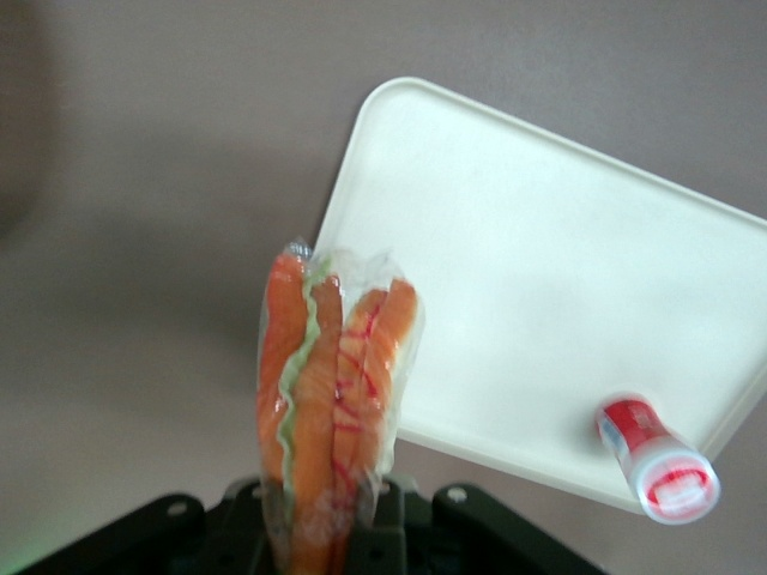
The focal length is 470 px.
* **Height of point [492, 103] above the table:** 0 cm.
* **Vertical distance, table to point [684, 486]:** 8 cm.
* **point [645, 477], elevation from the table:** 7 cm.
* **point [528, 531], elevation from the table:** 28 cm.
